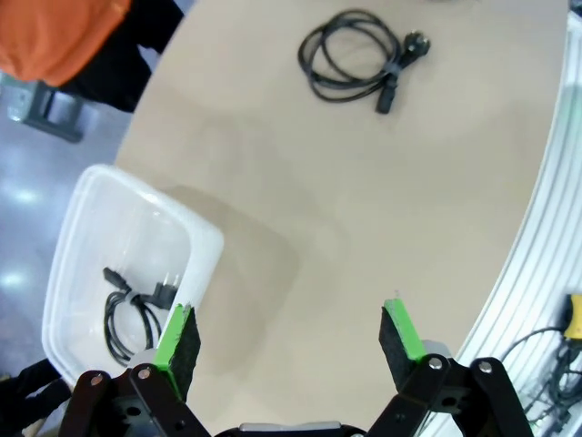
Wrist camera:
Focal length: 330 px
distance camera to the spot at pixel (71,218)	383 millimetres
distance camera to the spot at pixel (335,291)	419 millimetres
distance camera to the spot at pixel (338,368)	419 millimetres
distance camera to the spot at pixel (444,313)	388 millimetres
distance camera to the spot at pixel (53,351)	403 millimetres
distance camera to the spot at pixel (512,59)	357 millimetres
